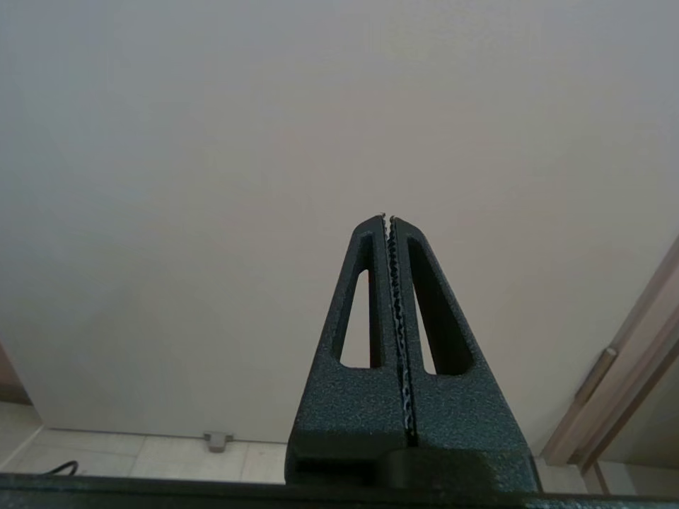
distance from camera to pixel (258, 189)?
1. 211.5cm
2. 103.9cm
3. 51.0cm
3
Find which of pixel (641, 105) and pixel (45, 182) lies farther from the camera.
1. pixel (641, 105)
2. pixel (45, 182)
2
Distance from pixel (45, 182) to pixel (576, 401)?
1. 121.8cm
2. 184.0cm
3. 80.6cm
3
please estimate depth for pixel (226, 370)
1. 151.4cm
2. 71.4cm
2
Distance from camera to pixel (576, 401): does it exceed 200cm?
1. No
2. Yes
1
Tell me the distance from the viewpoint to pixel (239, 317).
1. 63.6cm
2. 31.5cm
1
How far into the scene is pixel (605, 319), counting from the camera?
1. 60.7cm
2. 41.4cm
1
